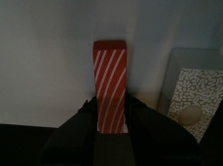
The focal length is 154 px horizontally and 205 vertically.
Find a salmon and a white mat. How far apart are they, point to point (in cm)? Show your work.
Salmon: pixel (111, 82), depth: about 12.1 cm
White mat: pixel (65, 19), depth: about 11.4 cm
Offset across the image: about 4.9 cm
Depth offset = 12.1 - 11.4 = 0.7 cm
Distance = sqrt(offset across the image^2 + depth offset^2) = sqrt(4.9^2 + 0.7^2) = 4.9 cm
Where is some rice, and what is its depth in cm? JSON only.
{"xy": [196, 94], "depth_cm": 11.1}
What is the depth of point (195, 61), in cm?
10.7
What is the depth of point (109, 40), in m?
0.118
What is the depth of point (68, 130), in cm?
8.6
